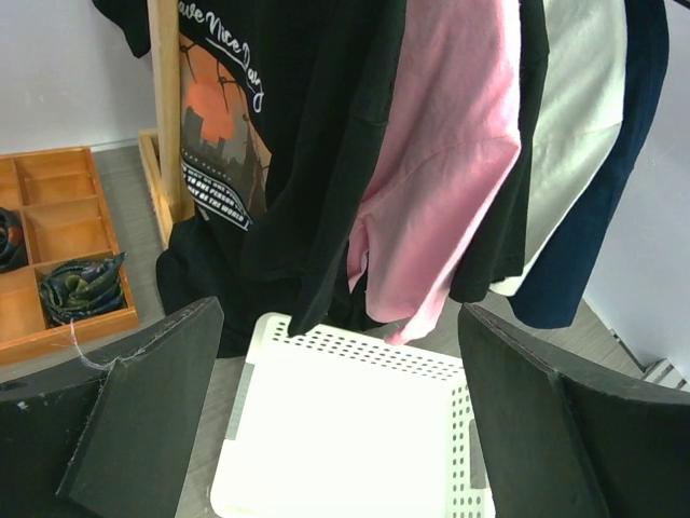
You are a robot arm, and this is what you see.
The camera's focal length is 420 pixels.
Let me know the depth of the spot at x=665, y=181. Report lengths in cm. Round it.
68 centimetres.
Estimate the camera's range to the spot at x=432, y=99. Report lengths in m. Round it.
0.30 metres.
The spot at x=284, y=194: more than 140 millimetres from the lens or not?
Yes.
